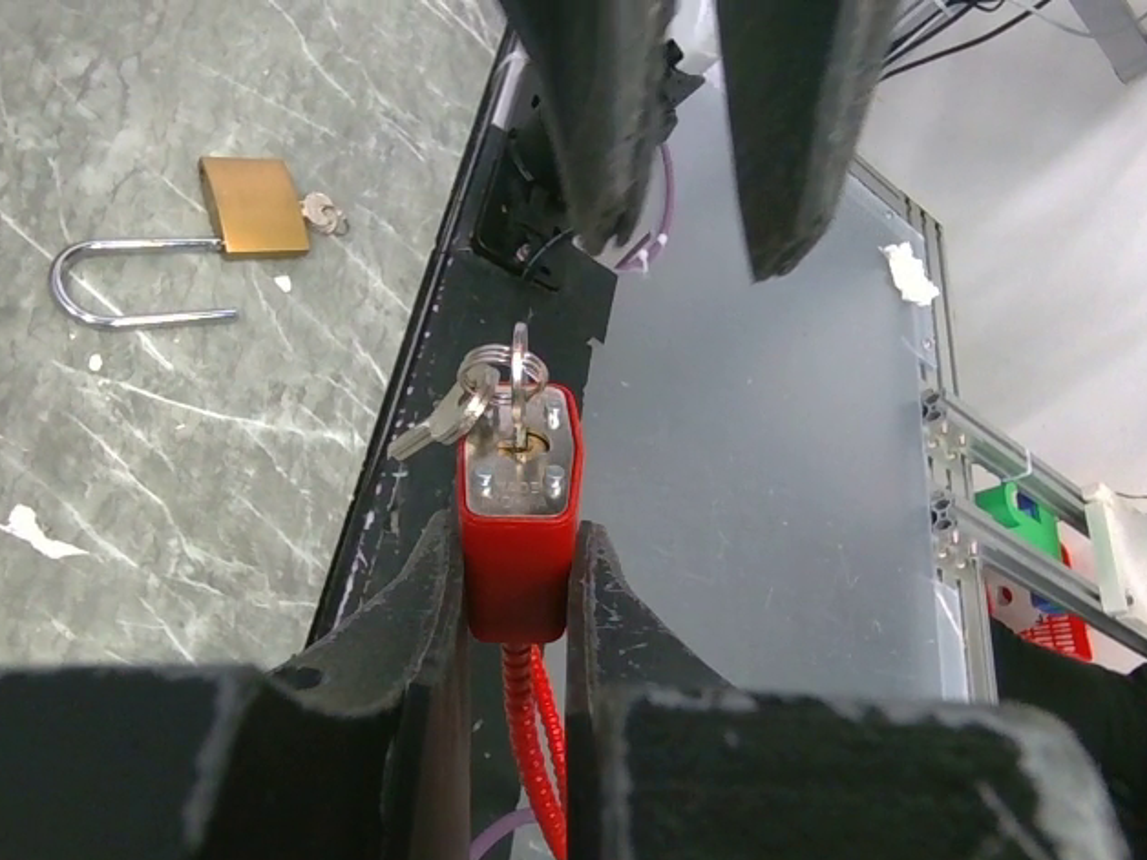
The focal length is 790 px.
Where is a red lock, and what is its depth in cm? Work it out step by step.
Position in the image: (517, 492)
Opposite edges: (459, 513), (578, 513)
Span in the image = 578 - 459 = 119 px
Actual span ≈ 1.7 cm
Depth = focal length * actual span / span in the image = 790 * 1.7 / 119 = 11.3 cm
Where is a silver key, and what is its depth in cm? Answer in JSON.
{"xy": [463, 406], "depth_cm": 12.4}
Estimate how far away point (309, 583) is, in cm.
38.4
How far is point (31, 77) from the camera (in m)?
0.391
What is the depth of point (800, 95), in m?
0.093
